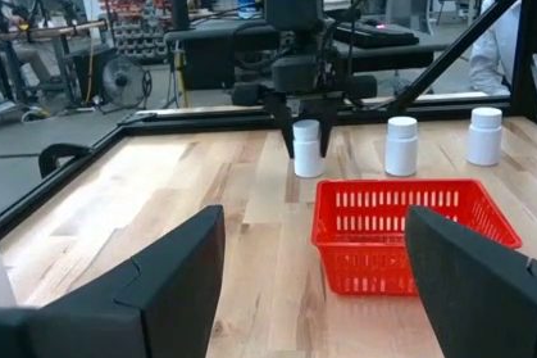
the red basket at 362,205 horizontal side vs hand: right
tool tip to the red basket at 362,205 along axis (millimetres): 314
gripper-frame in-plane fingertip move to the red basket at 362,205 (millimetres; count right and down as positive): 80, 156
